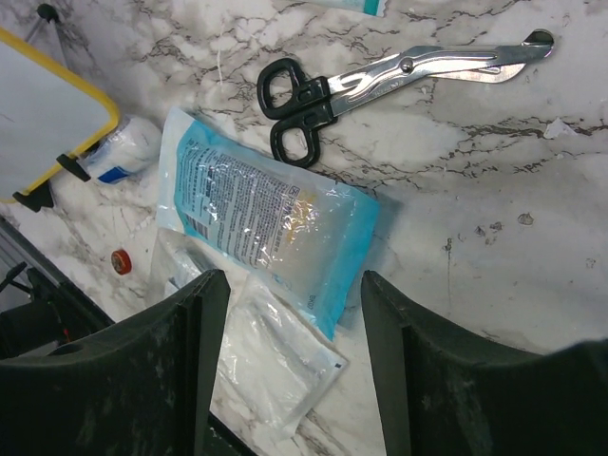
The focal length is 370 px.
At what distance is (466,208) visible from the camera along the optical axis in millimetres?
171

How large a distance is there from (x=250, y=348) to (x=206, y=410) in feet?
0.498

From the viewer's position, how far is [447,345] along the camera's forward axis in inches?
2.94

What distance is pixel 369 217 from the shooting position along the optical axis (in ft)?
0.607

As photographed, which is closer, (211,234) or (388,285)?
(388,285)

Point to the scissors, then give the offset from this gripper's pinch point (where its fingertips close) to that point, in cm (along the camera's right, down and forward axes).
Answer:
(380,81), offset (4.1, -9.1, 2.8)

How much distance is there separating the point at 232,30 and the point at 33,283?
20.81 inches

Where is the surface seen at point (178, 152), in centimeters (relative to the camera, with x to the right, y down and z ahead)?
(-8.7, -5.3, 25.1)

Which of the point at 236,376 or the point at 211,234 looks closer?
the point at 211,234

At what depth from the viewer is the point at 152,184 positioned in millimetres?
318

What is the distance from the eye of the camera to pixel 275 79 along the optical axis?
0.709ft

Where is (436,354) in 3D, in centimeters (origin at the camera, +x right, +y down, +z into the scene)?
(2.3, 2.2, 6.6)

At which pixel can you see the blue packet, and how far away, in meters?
[266,223], 0.223 meters

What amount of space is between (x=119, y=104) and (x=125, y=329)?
0.293 meters

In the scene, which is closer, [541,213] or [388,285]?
[388,285]

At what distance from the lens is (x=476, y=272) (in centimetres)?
17.5

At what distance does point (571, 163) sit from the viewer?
0.143 m

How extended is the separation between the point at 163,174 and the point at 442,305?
8.26 inches

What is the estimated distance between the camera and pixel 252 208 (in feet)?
0.745
